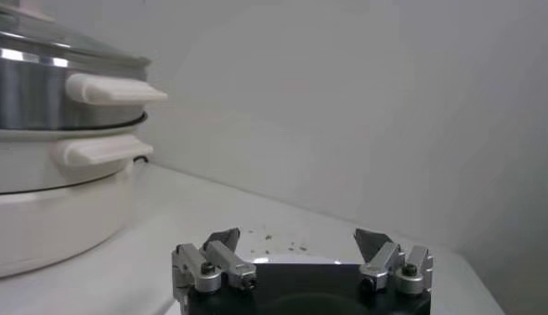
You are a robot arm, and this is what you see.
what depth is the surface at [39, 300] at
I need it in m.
Approximately 0.276m.
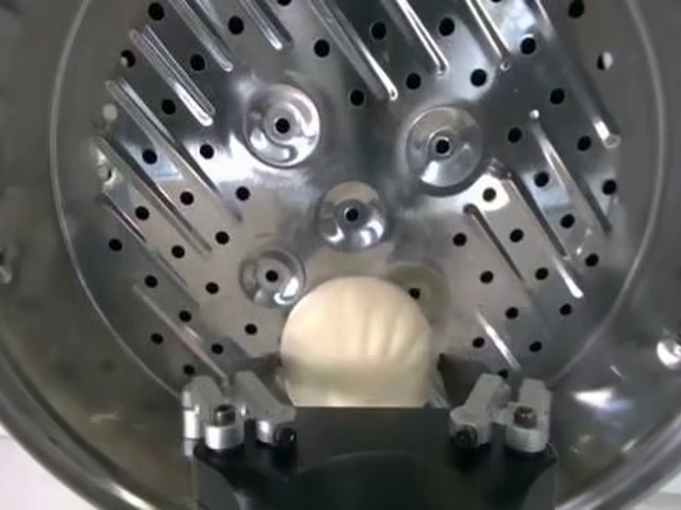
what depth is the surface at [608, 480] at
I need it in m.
Approximately 0.181m.
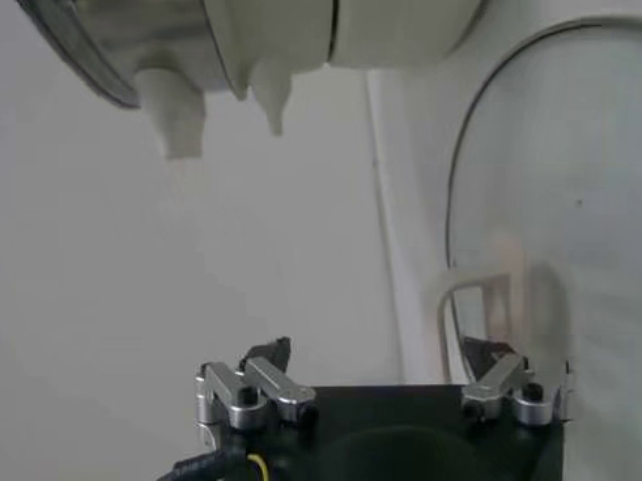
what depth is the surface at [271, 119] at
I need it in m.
Approximately 0.261m.
